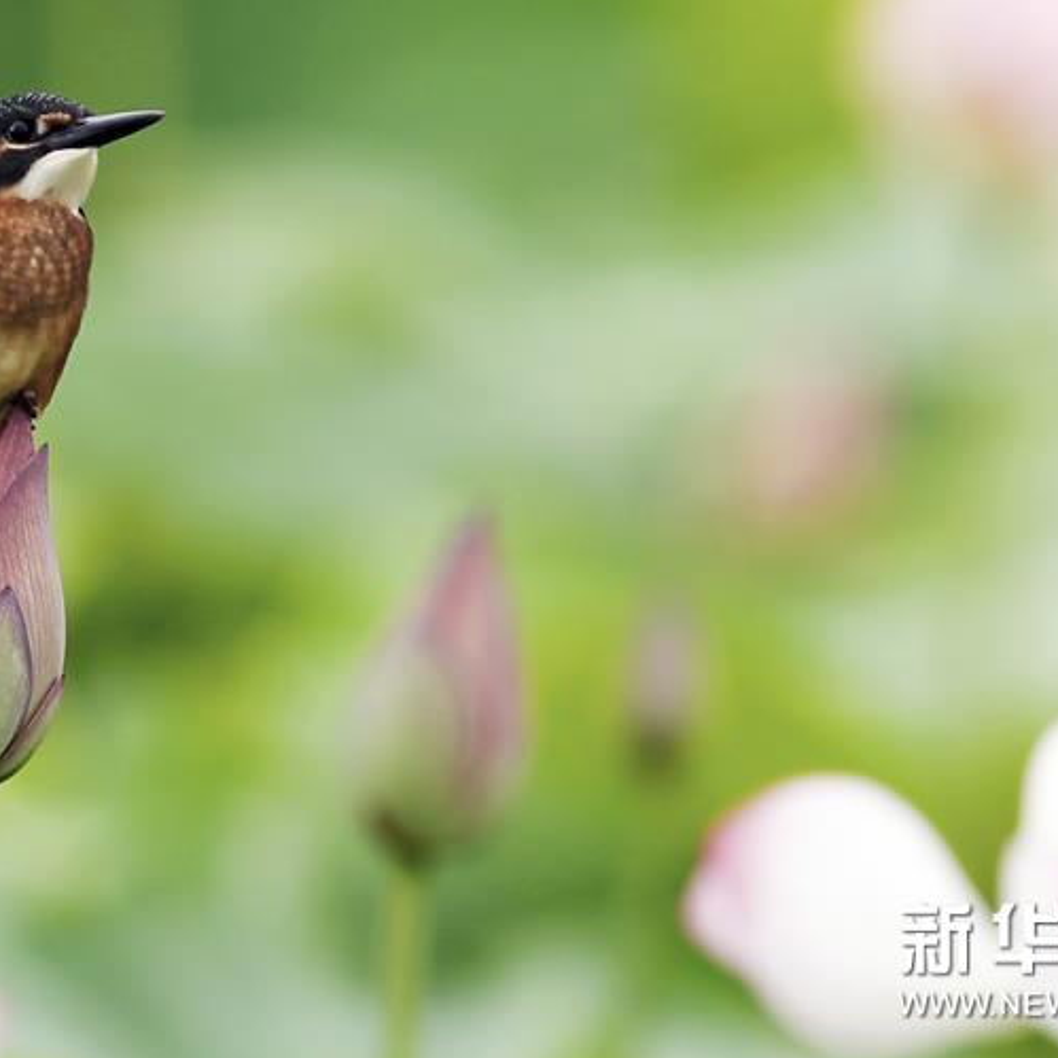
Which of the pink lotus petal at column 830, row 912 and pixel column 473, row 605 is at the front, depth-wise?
The pink lotus petal at column 830, row 912

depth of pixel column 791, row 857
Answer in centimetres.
About 108.7 centimetres

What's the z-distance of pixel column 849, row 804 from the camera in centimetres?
About 106.8 centimetres

